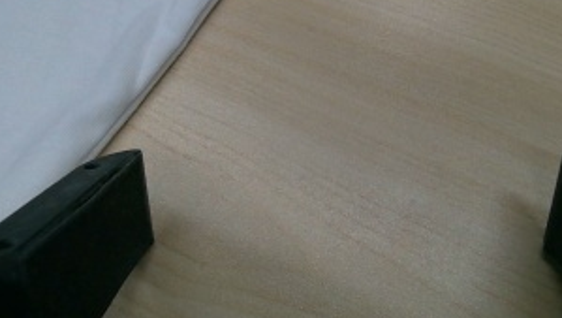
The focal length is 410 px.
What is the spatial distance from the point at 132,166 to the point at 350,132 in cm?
5.7

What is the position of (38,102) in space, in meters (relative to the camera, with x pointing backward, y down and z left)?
(-0.116, -0.016, 0.067)

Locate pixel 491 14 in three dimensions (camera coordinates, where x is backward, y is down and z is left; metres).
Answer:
(-0.125, -0.047, -0.068)

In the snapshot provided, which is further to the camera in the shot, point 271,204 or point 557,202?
point 271,204

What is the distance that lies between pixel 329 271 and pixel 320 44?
0.066 metres

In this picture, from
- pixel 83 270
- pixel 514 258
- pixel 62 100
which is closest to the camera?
pixel 83 270

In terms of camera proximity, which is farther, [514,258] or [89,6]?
[89,6]

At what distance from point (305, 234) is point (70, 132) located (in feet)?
0.223

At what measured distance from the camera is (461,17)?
124 mm

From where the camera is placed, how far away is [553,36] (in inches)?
4.75

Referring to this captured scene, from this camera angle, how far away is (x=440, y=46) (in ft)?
0.395

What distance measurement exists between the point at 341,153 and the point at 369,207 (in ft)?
0.053

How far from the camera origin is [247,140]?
0.110m

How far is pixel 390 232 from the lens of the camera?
0.099m

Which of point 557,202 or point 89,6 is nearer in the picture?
point 557,202

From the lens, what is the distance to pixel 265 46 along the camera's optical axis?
0.401 ft

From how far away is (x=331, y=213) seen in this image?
101 mm

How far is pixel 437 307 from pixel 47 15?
0.454 feet

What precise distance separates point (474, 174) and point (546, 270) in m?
0.028

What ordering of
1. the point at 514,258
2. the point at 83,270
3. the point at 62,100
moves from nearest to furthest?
the point at 83,270
the point at 514,258
the point at 62,100

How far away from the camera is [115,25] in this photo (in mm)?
126

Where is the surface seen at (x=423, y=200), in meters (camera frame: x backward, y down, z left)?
(-0.102, 0.010, -0.036)

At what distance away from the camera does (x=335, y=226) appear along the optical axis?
3.94 inches
